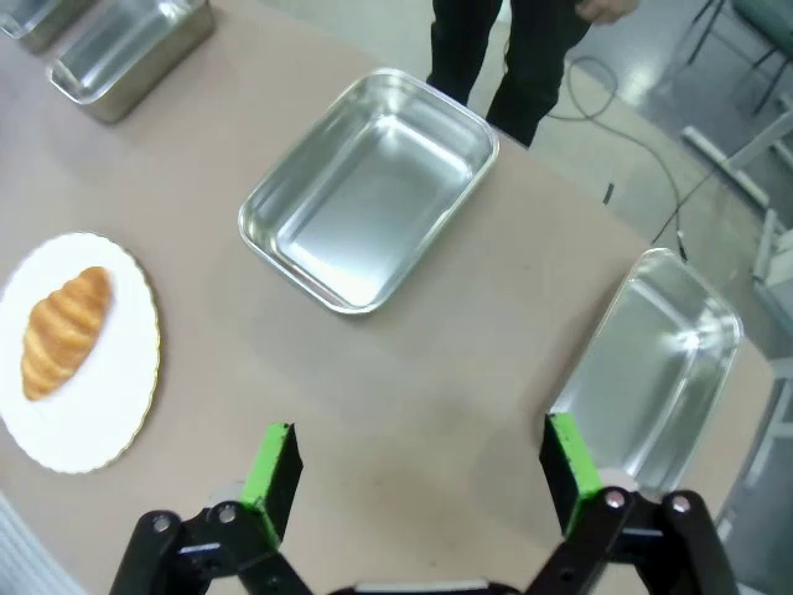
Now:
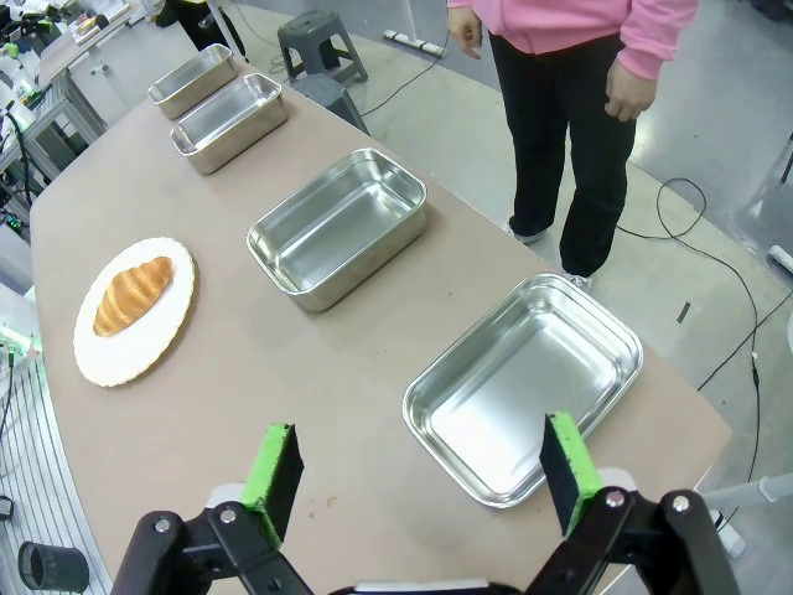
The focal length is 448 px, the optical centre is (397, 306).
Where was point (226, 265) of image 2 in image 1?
[189, 260]
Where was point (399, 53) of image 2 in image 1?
out of view
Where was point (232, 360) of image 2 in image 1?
[254, 402]
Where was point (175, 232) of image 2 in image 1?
[91, 219]
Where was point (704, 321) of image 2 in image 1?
[628, 202]
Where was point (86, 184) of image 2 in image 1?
out of view
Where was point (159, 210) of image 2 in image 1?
[54, 188]
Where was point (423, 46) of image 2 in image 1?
out of view
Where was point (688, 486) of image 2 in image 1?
[755, 430]
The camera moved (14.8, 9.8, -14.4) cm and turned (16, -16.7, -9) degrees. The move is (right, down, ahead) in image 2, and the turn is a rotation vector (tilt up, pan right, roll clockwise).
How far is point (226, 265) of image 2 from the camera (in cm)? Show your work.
Same point in image 1: (189, 260)
Lens distortion: too large to triangulate
Depth by eye ≈ 53.5 cm
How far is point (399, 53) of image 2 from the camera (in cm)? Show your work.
Same point in image 1: out of view, so can't triangulate
Depth by eye ≈ 231.0 cm
